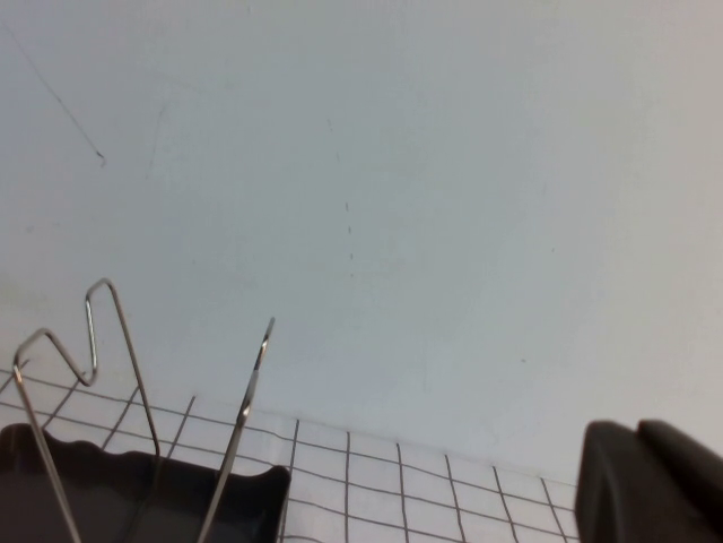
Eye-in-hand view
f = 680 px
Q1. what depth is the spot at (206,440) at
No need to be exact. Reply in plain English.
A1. 0.59 m.

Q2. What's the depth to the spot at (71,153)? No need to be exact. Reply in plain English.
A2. Its depth is about 0.57 m.

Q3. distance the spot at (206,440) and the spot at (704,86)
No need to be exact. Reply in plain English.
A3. Just about 0.50 m.

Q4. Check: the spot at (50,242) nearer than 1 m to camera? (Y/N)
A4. Y

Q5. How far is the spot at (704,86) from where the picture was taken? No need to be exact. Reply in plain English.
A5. Maybe 0.55 m.

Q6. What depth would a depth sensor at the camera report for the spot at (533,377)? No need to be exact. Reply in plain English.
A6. That's 0.66 m.

